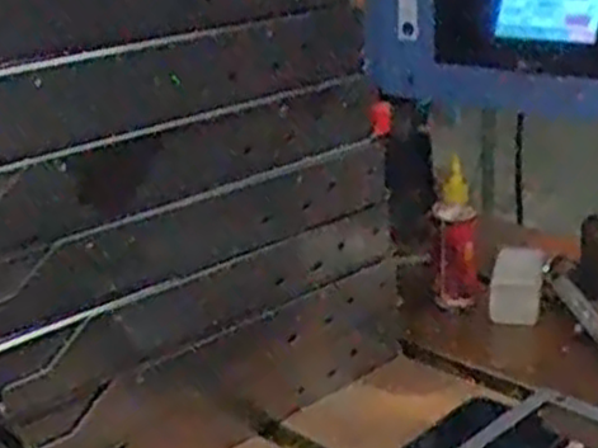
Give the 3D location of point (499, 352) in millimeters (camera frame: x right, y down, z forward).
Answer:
(173, 111, 781)

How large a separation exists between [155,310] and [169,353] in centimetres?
3.3

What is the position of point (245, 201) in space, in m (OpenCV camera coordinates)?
(-0.034, -0.014, 0.581)

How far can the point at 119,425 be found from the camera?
550 millimetres

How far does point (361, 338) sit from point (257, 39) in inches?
9.66

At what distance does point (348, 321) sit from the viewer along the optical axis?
0.671m

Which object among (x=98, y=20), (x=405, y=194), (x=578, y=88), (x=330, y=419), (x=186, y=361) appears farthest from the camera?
(x=405, y=194)

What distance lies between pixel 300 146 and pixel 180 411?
187 mm

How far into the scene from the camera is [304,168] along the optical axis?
1.994ft

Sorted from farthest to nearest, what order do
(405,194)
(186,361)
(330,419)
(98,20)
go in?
(405,194), (330,419), (186,361), (98,20)

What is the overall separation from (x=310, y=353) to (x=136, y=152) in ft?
0.716

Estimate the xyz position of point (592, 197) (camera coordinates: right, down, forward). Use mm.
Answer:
(264, -24, 813)

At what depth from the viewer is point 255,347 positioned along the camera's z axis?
2.008 ft

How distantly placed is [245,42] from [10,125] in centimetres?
14.5

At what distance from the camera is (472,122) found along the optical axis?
0.795 meters

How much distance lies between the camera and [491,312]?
785mm

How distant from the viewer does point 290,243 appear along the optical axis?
61.8cm

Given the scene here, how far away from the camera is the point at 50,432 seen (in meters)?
0.523

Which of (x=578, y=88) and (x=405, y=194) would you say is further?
(x=405, y=194)

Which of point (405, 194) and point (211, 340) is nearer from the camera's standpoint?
point (211, 340)

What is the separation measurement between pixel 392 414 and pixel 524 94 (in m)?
0.311

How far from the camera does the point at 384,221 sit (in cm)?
68.2
